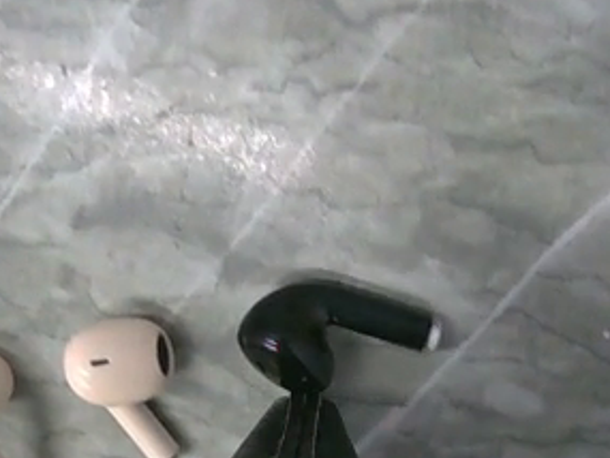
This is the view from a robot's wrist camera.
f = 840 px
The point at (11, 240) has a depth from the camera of 15.3 cm.
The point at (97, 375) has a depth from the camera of 14.2 cm.
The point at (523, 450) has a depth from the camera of 14.0 cm.
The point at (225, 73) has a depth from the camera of 13.2 cm.
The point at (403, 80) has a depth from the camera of 12.6 cm.
